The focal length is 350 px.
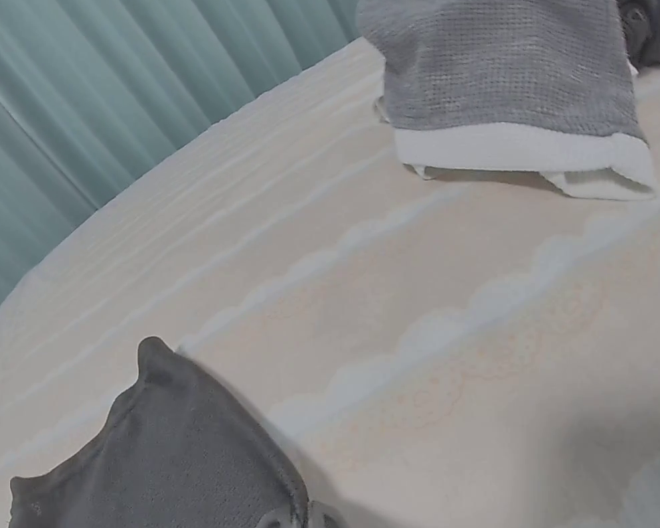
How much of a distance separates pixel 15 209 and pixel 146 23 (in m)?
0.948

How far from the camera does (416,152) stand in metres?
0.197

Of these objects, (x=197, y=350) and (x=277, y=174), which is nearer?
(x=197, y=350)

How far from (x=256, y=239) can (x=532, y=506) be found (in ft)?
0.674

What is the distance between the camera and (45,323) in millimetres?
360

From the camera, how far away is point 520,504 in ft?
0.216

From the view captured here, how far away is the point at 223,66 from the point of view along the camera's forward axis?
1175mm

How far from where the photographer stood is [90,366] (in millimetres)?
211

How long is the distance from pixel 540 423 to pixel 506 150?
12.3 centimetres

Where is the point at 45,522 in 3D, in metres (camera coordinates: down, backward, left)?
(0.121, -0.105, 0.140)

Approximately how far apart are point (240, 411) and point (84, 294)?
34.1cm

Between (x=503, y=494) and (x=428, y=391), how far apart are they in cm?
3.7

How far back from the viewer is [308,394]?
11.8cm

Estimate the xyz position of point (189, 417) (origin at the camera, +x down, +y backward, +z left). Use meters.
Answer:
(0.061, -0.124, 0.057)

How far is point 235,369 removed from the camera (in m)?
0.143

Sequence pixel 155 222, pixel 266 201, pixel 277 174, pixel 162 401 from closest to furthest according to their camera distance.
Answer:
pixel 162 401 → pixel 266 201 → pixel 277 174 → pixel 155 222

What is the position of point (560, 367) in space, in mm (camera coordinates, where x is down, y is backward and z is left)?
(27, -88, -68)

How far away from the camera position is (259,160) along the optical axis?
37.4 cm

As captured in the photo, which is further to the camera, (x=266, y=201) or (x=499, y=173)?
(x=266, y=201)

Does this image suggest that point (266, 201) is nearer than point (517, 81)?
No

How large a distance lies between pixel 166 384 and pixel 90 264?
1.357 feet

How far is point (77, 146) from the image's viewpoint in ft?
3.767

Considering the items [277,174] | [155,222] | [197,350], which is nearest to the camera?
[197,350]
